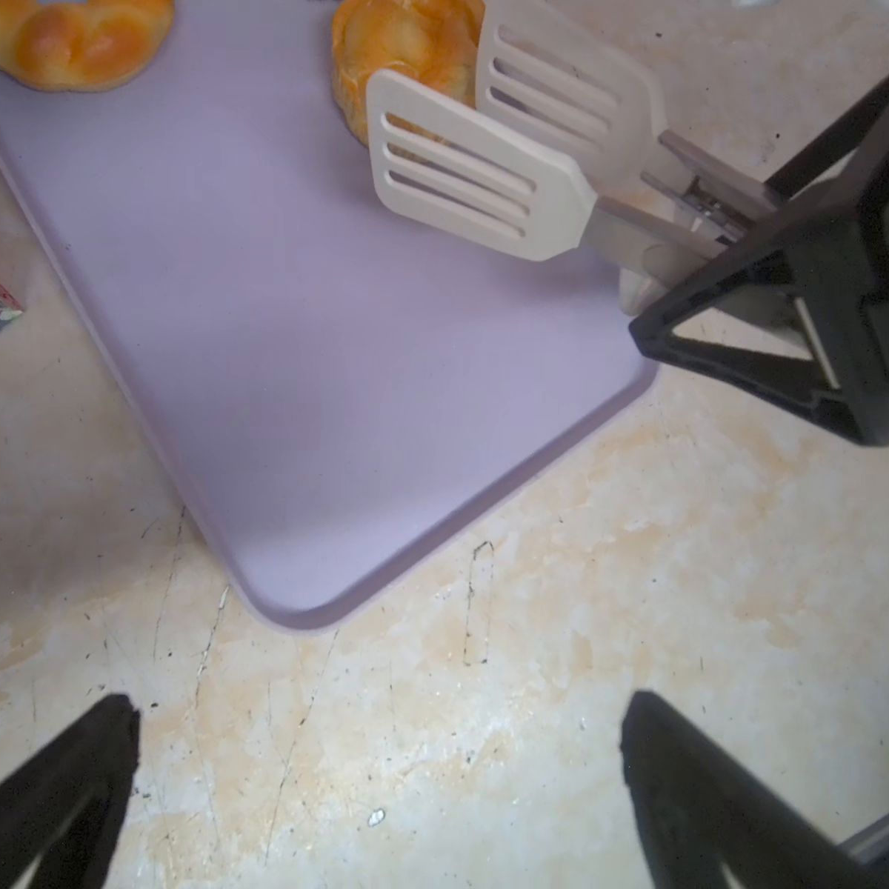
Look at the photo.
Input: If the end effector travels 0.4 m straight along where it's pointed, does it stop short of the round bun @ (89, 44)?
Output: no
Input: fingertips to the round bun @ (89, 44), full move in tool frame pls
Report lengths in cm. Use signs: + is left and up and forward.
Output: (13.0, 13.7, 22.2)
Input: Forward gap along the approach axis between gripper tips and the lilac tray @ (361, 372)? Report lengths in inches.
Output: 7.2
